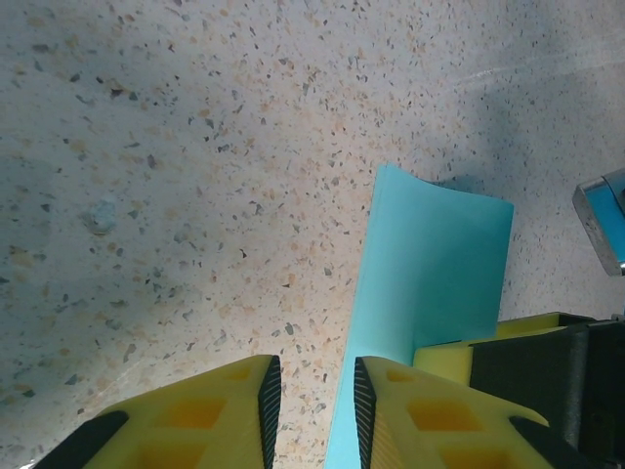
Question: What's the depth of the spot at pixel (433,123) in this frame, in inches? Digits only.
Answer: 7.4

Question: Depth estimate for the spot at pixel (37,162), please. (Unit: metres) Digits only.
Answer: 0.086

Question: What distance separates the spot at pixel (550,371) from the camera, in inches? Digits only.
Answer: 5.0

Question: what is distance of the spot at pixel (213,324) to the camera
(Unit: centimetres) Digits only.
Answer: 11.8

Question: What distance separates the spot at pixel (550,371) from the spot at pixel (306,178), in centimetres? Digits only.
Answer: 10.7

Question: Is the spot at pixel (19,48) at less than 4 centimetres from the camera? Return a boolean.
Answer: False

